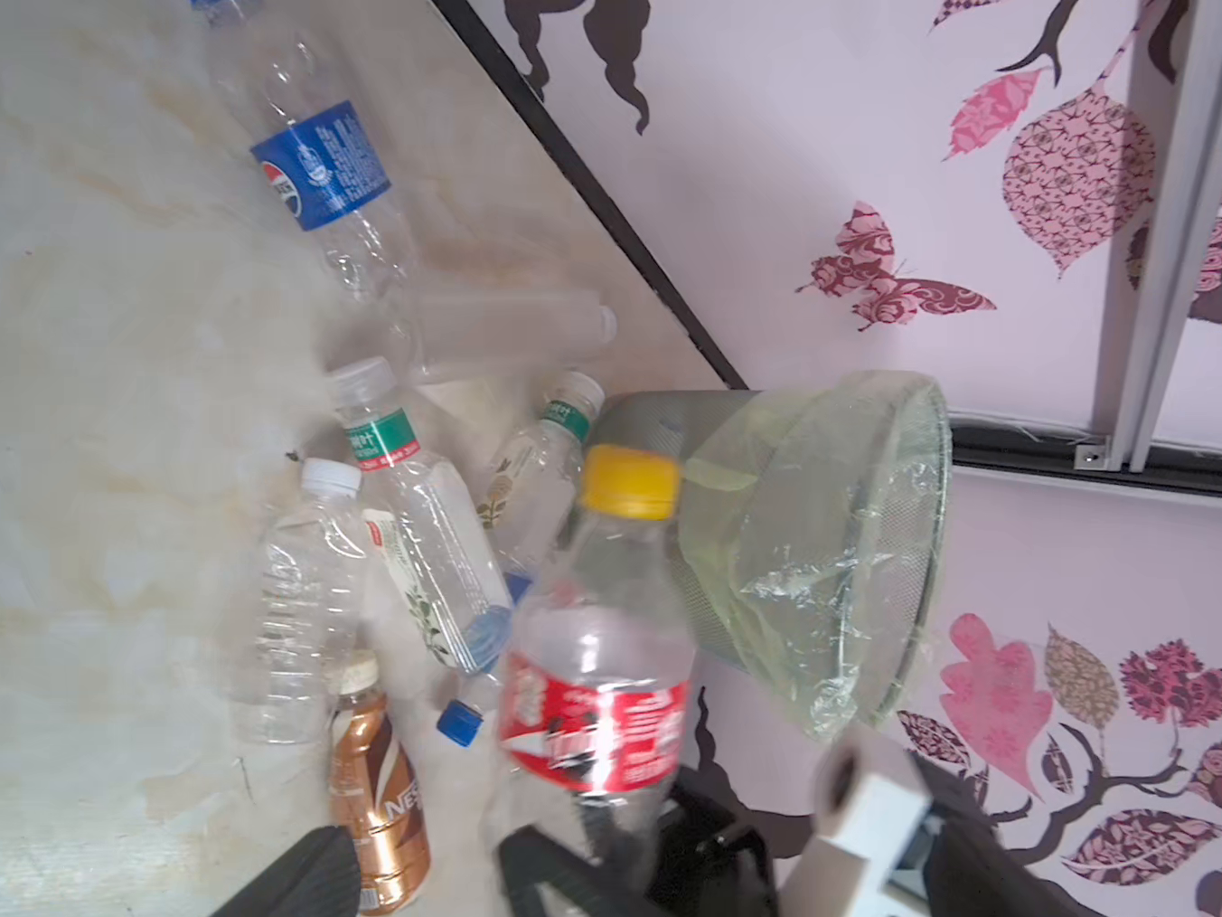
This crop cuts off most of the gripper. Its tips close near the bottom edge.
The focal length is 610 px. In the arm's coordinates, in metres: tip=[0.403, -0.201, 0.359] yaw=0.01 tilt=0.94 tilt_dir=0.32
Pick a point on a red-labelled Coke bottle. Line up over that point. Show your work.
Red-labelled Coke bottle: at (601, 649)
Spot straight below the gripper: (70, 531)
Error right in the image ≈ 0.061 m
Error up in the image ≈ -0.003 m
Image right, in the arm's axes = (cos(yaw), sin(yaw)) = (cos(0.01), sin(0.01)) = (1.000, 0.010)
Image up, in the arm's axes = (-sin(yaw), cos(yaw)) = (-0.010, 1.000)
Move = error right × image right + error up × image up = 0.061 × (1.000, 0.010) + (-0.003) × (-0.010, 1.000) = (0.061, -0.002) m
Goal = tip + move = (0.403, -0.201) + (0.061, -0.002) = (0.464, -0.203) m
Distance to move = √(0.061² + (-0.002)²) = 0.061 m
Lined up before moving (within 0.02 m)? 0.061 ≥ 0.02, so no
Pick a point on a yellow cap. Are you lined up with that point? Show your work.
Yellow cap: at (631, 484)
Spot straight below the gripper: (70, 531)
Error right in the image ≈ 0.080 m
Error up in the image ≈ 0.039 m
Image right, in the arm's axes = (cos(yaw), sin(yaw)) = (cos(0.01), sin(0.01)) = (1.000, 0.010)
Image up, in the arm's axes = (-sin(yaw), cos(yaw)) = (-0.010, 1.000)
Move = error right × image right + error up × image up = 0.080 × (1.000, 0.010) + 0.039 × (-0.010, 1.000) = (0.080, 0.040) m
Goal = tip + move = (0.403, -0.201) + (0.080, 0.040) = (0.483, -0.161) m
Distance to move = √(0.080² + 0.040²) = 0.089 m
Lined up (within 0.02 m)? 0.089 ≥ 0.02, so no
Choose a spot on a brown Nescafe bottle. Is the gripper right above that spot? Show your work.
Brown Nescafe bottle: at (371, 785)
Spot straight below the gripper: (70, 531)
Error right in the image ≈ 0.114 m
Error up in the image ≈ -0.178 m
Image right, in the arm's axes = (cos(yaw), sin(yaw)) = (cos(0.01), sin(0.01)) = (1.000, 0.010)
Image up, in the arm's axes = (-sin(yaw), cos(yaw)) = (-0.010, 1.000)
Move = error right × image right + error up × image up = 0.114 × (1.000, 0.010) + (-0.178) × (-0.010, 1.000) = (0.116, -0.177) m
Goal = tip + move = (0.403, -0.201) + (0.116, -0.177) = (0.519, -0.378) m
Distance to move = √(0.116² + (-0.177)²) = 0.212 m
Lined up (within 0.02 m)? 0.212 ≥ 0.02, so no
